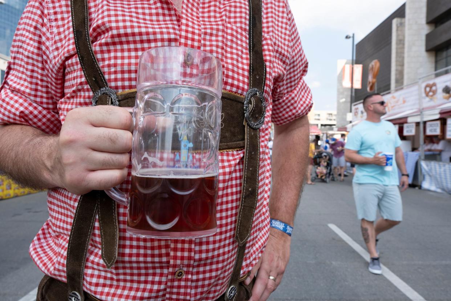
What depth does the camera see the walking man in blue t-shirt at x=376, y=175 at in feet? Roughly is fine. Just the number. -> 14
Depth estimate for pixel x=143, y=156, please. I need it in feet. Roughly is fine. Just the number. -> 4
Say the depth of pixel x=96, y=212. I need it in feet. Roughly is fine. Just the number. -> 4
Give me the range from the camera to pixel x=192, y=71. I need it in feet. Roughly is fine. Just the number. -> 4
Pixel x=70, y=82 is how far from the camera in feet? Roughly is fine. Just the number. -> 4
